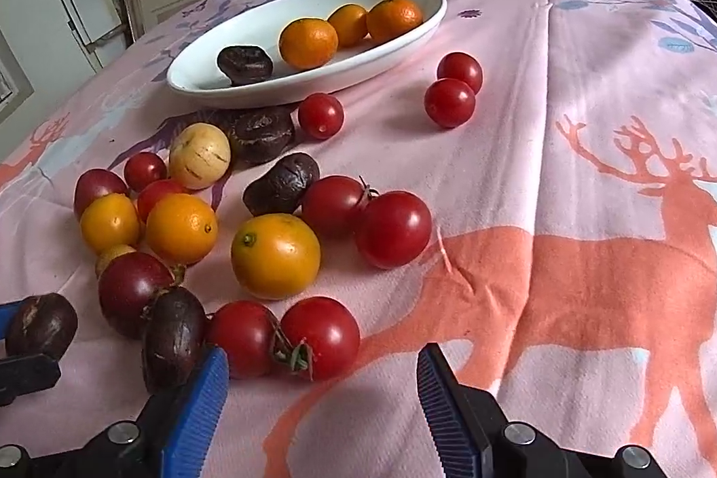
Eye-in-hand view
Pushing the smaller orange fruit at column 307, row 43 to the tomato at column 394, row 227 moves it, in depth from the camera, closer
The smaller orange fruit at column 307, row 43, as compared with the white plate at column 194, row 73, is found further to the right in the image.
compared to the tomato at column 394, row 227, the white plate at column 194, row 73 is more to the left in this shot.
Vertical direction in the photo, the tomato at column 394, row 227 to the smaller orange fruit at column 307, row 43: up.
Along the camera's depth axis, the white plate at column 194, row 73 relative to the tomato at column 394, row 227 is farther.
